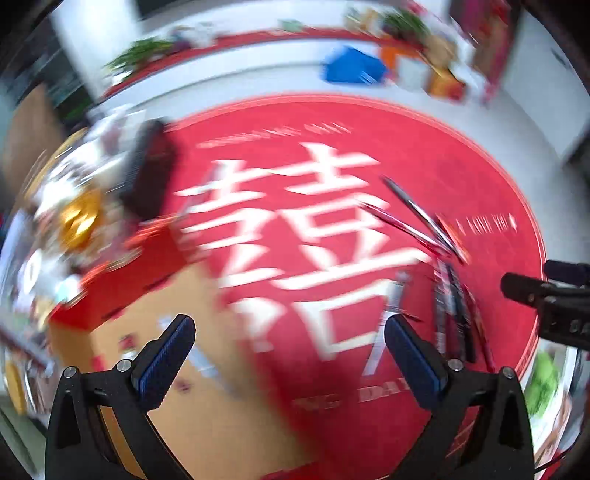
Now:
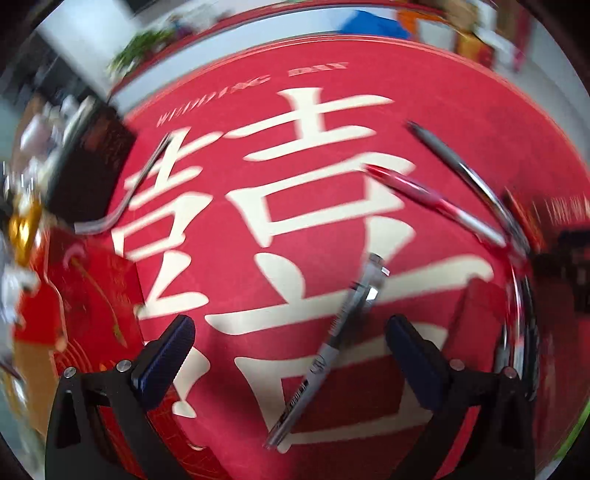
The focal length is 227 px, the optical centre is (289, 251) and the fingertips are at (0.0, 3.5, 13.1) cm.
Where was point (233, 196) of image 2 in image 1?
[284, 212]
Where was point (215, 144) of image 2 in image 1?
[264, 177]
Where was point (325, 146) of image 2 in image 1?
[339, 189]
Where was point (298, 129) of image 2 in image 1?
[321, 175]
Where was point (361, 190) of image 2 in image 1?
[360, 215]
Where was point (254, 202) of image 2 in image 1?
[299, 217]
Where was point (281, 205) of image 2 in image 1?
[316, 220]
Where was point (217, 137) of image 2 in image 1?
[265, 173]
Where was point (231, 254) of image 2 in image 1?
[289, 246]
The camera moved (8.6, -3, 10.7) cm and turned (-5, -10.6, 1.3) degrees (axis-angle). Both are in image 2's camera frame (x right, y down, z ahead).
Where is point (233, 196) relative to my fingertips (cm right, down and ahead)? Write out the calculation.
Same point in image 1: (284, 212)
Lens distortion: small
Without the rotation = (284, 212) rotated by (5, 10.6, -1.3) degrees = (326, 190)
Parallax in x = 326 − 233 = 93 px
Pixels from centre = 326 − 289 = 37 px
Depth = (focal length × move right − pixels from centre × move ahead) ÷ parallax = (227 × 8.6 − 37 × 10.7) ÷ 93 = (1952.2 − 395.9) ÷ 93 = 1556.3 ÷ 93 = 16.7 cm
Right of the camera ≈ -4.3 cm
Down from the camera ≈ -4.2 cm
Offset = (right, down, depth) − fingertips = (-4.3, -4.2, 16.7) − (0.0, 3.5, 13.1) = (-4.3, -7.7, 3.6) cm
Would the fingertips close on that exact spot? no
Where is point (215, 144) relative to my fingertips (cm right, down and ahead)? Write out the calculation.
Same point in image 1: (264, 177)
Lens distortion: too large to triangulate
Depth by eye ≈ 18.2 cm
Right of the camera ≈ -6.7 cm
Down from the camera ≈ -9.7 cm
Offset = (right, down, depth) − fingertips = (-6.7, -9.7, 18.2) − (0.0, 3.5, 13.1) = (-6.7, -13.2, 5.1) cm
Would the fingertips close on that exact spot? no
